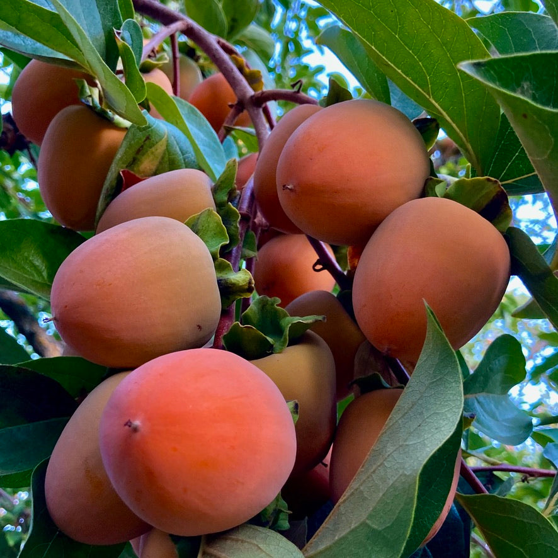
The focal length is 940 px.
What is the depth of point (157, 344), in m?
0.292
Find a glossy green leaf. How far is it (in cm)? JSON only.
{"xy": [147, 155], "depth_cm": 37.4}
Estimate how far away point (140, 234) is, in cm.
29.9
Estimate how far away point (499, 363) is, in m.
0.406
